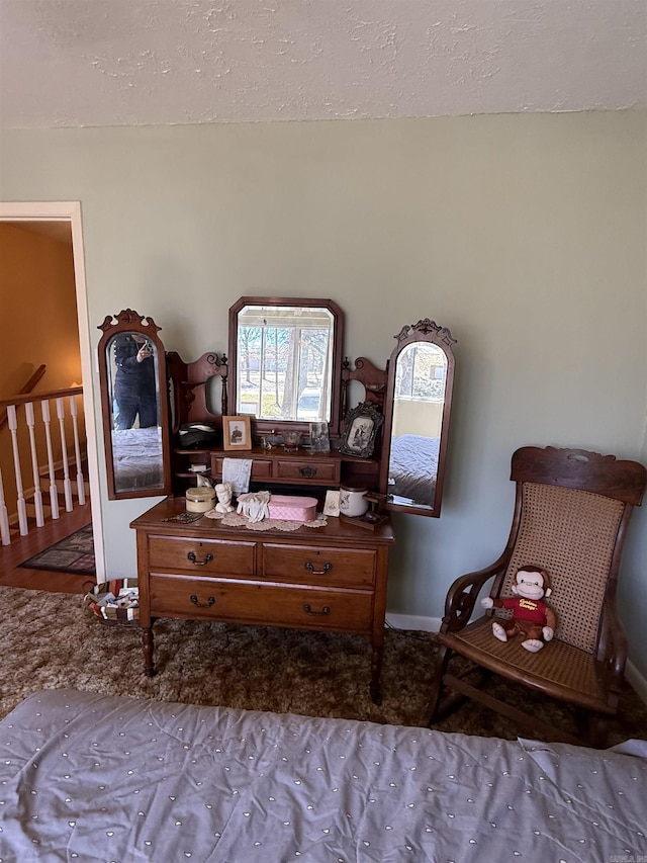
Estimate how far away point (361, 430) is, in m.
2.166
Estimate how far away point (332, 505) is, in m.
2.104
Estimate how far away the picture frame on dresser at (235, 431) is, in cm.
223.0
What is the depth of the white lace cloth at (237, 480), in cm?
217.4
